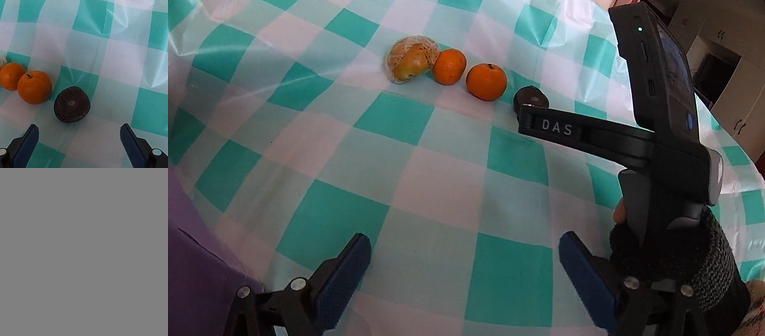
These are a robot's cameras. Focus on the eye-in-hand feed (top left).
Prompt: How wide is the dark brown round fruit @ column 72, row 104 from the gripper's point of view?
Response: ~4 cm

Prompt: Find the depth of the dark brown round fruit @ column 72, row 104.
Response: ~14 cm

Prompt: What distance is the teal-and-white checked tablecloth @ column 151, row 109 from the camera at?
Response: ~15 cm

